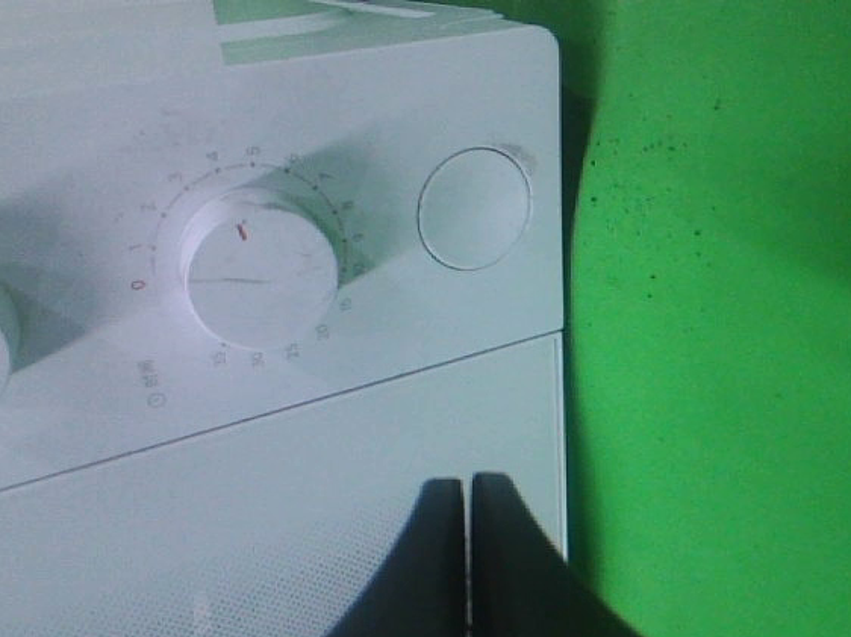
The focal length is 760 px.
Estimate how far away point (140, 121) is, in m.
0.178
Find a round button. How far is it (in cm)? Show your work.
Position in the image: (476, 203)
Edge pixels: (446, 263), (501, 153)
Apparent size = √((501 − 446)² + (263 − 153)²) = 123 px
Actual size ≈ 3.5 cm
Distance from the camera = focal length × actual size / apparent size = 760 × 3.5 / 123 = 21.6 cm
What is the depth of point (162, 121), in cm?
18.0
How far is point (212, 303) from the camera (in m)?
0.187
